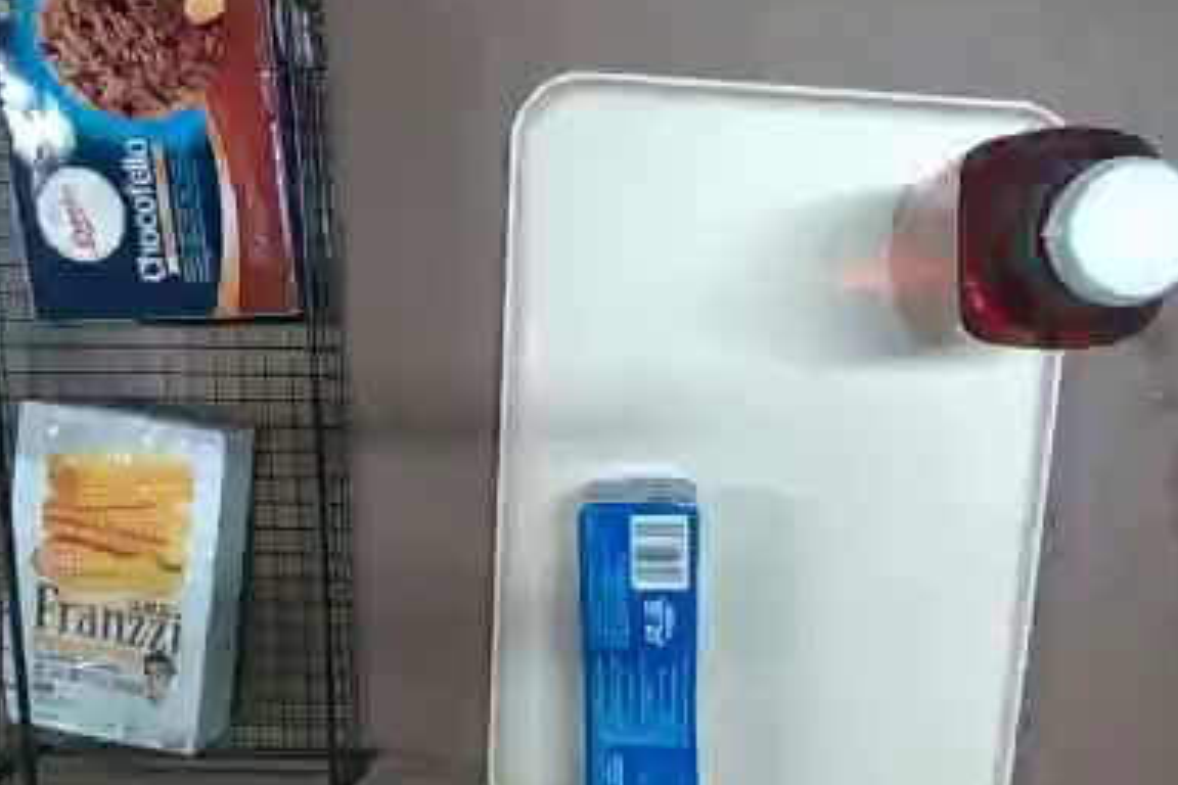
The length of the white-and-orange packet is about 16.2 centimeters.
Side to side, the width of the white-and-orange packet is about 10.1 centimeters.
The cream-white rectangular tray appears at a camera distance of 58.5 centimeters.
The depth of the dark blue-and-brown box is 50.1 centimeters.
